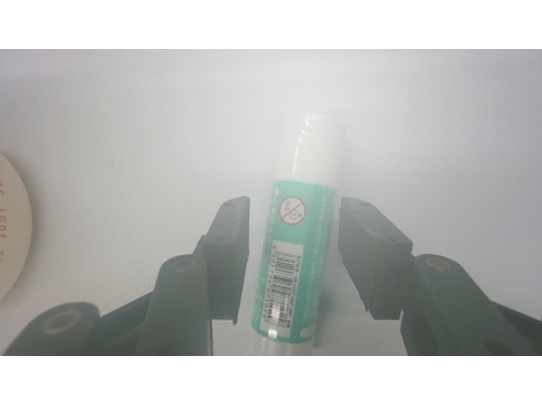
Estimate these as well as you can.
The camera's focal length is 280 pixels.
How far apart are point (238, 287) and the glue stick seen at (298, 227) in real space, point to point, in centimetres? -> Approx. 3.2 cm.
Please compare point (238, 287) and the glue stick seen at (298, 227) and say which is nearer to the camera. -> Point (238, 287).
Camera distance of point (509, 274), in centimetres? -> Approx. 10.5 cm.
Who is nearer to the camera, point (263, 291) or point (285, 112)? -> Point (263, 291).
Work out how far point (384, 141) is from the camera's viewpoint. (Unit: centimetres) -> Approx. 11.6 cm.
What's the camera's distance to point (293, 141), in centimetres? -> Approx. 10.1 cm.
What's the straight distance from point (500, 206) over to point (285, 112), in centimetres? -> Approx. 9.4 cm.
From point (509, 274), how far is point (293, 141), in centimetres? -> Approx. 9.7 cm.
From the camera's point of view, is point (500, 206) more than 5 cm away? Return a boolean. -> True
